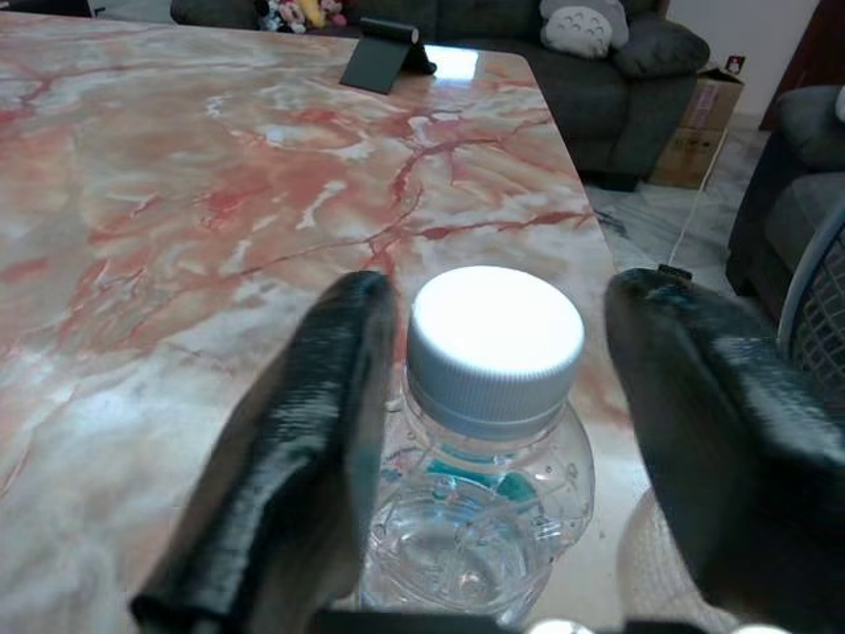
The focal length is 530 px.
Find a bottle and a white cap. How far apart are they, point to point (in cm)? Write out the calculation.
Bottle: at (485, 478), depth ≈ 9.9 cm
White cap: at (494, 333), depth ≈ 8.6 cm
Difference across the image ≈ 2.8 cm
Depth difference = 9.9 - 8.6 = 1.3 cm
Total distance = √(difference across the image² + depth difference²) = √(2.8² + 1.3²) = 3.1 cm
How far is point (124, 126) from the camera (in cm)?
46.2
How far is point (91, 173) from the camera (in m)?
0.390
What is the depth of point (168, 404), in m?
0.231
